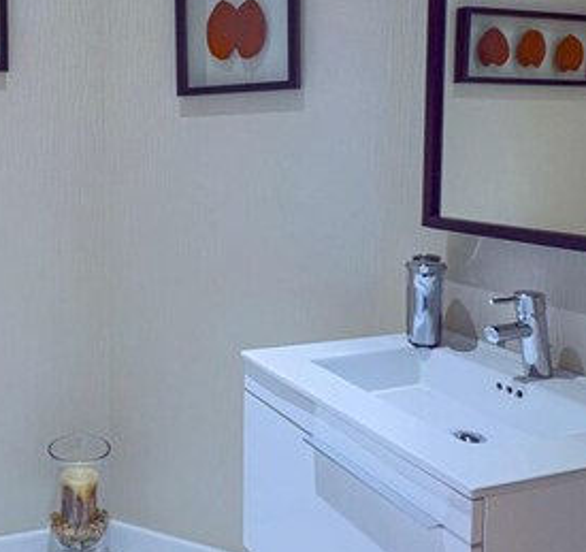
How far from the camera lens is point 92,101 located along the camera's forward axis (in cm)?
222

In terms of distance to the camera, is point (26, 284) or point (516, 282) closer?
point (516, 282)

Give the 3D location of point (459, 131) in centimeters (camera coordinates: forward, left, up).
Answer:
(172, -35, 31)

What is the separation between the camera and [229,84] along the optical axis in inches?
80.4

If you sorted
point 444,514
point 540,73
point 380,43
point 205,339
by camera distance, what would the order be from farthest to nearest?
point 205,339 > point 380,43 > point 540,73 > point 444,514

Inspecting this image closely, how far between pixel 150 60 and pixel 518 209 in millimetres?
1111

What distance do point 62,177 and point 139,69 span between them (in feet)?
1.29

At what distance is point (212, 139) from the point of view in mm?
2101

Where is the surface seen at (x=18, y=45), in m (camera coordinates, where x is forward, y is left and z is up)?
(2.09, 0.78, 0.66)

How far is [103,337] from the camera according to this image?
2.39 meters

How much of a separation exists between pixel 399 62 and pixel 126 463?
1445 mm

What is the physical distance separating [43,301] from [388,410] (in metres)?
1.27

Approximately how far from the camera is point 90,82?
7.26 feet

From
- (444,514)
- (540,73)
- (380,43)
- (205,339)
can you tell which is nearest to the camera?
(444,514)

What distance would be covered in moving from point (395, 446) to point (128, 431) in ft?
4.44

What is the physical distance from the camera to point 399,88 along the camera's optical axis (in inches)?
73.6

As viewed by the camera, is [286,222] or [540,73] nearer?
[540,73]

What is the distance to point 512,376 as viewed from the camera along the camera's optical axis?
158cm

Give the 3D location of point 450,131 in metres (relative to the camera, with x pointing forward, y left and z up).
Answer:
(1.73, -0.33, 0.32)

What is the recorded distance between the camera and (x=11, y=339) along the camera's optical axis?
2236mm

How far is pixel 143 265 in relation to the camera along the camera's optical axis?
7.47 feet

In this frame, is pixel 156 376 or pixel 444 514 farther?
pixel 156 376

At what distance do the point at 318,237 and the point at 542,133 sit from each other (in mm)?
639
